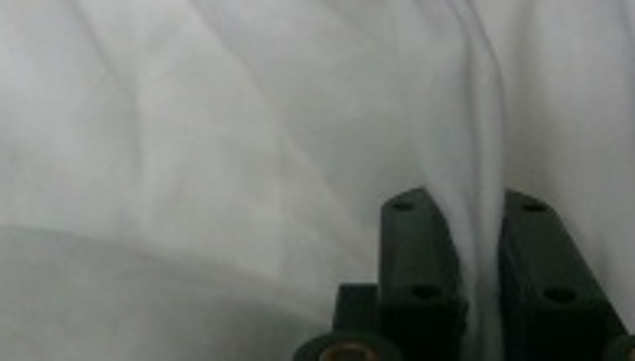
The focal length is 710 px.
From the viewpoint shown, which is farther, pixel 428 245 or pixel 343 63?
pixel 343 63

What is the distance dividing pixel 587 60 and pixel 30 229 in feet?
0.339

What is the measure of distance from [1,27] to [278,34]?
0.200 feet

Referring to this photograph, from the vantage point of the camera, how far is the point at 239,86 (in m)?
0.140

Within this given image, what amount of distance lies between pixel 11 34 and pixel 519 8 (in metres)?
0.106

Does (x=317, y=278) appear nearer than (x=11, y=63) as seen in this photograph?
Yes

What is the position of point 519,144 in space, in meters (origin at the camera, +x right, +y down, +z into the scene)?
(0.035, -0.006, 0.120)

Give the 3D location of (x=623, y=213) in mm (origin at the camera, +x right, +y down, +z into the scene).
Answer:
(49, 5, 108)

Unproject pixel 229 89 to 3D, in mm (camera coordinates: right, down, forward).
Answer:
(-16, -17, 140)

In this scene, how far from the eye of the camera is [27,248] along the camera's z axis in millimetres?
124

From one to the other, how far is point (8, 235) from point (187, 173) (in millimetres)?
32

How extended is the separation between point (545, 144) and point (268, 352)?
0.190 ft

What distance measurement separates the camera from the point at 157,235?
0.122 meters

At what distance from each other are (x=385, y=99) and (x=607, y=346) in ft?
0.223

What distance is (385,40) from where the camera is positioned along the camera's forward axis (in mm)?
135

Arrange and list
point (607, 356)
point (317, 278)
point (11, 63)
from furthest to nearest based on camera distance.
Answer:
1. point (11, 63)
2. point (317, 278)
3. point (607, 356)

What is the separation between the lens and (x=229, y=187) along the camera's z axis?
12.6cm

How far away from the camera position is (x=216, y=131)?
134 millimetres

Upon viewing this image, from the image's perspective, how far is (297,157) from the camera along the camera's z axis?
0.415 ft

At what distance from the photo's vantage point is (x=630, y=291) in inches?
3.95

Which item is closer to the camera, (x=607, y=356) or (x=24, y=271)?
(x=607, y=356)

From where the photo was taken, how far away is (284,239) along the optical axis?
117 mm

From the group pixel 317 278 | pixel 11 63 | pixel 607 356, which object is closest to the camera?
pixel 607 356
